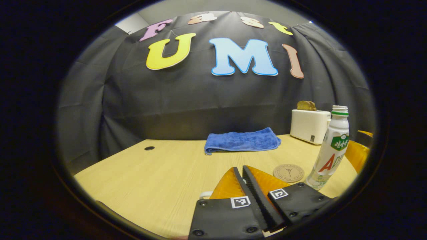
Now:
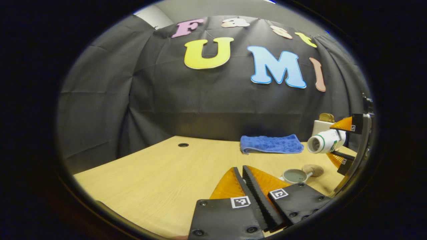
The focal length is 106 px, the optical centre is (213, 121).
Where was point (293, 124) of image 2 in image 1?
[267, 116]
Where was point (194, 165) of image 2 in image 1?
[152, 169]
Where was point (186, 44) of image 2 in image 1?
[150, 46]
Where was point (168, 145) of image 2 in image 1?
[136, 149]
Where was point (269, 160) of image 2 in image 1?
[233, 160]
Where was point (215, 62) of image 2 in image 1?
[174, 60]
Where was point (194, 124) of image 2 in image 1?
[160, 125]
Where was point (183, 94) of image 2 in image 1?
[146, 97]
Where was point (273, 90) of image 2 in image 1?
[238, 81]
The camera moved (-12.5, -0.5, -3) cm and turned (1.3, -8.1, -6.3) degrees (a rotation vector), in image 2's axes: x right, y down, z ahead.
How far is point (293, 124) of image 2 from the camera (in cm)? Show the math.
In image 1: (267, 116)
Lens distortion: too large to triangulate
Depth ≈ 53.7 cm
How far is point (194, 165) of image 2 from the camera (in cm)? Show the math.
In image 1: (152, 169)
Lens distortion: too large to triangulate
Depth ≈ 34.3 cm
